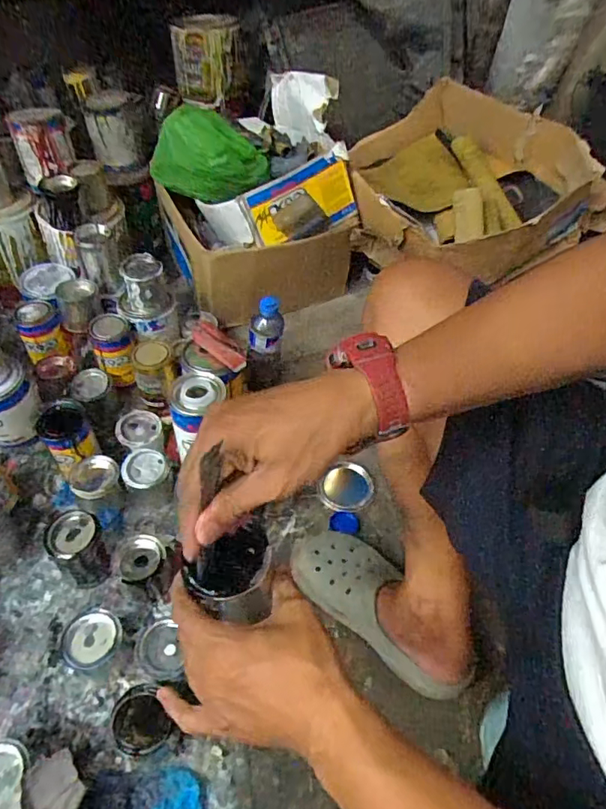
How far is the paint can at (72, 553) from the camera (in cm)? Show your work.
Edges: (80, 509), (81, 587)
True size ~ 11.0 cm
Size in the image = sqrt((81 - 80)**2 + (587 - 509)**2) = 78 px
Focal length ~ 520 px
Distance from the camera = focal length * true size / size in the image = 520 * 11.0 / 78 = 73.3 cm
